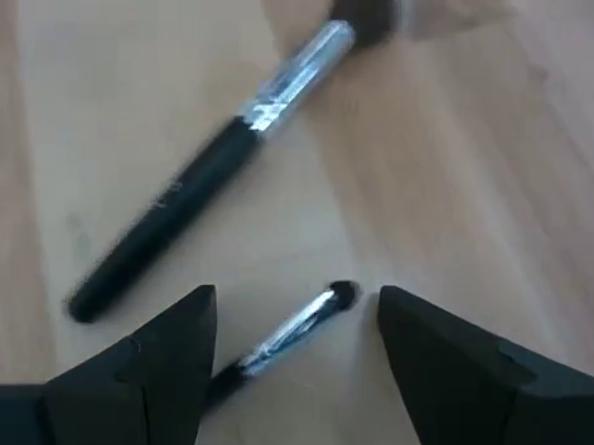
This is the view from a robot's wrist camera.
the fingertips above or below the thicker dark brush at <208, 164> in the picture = below
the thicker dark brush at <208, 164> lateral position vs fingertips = left: 2.4 centimeters
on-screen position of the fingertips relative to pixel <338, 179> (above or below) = below
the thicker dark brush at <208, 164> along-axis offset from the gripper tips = 1.4 centimeters
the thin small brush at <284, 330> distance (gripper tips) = 1.0 centimeters
